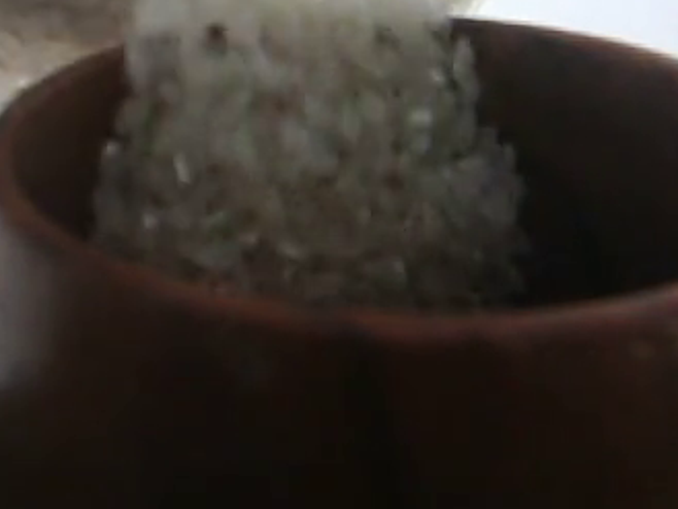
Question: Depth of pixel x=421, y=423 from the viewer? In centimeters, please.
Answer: Roughly 6.8 cm.

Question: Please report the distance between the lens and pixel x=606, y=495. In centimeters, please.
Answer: Roughly 7.1 cm.

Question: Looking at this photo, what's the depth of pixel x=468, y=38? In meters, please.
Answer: Roughly 0.129 m.

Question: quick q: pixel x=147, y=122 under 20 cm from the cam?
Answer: Yes.

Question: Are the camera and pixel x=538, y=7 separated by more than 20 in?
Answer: No.

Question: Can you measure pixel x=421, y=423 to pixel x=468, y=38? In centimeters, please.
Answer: Roughly 7.3 cm.

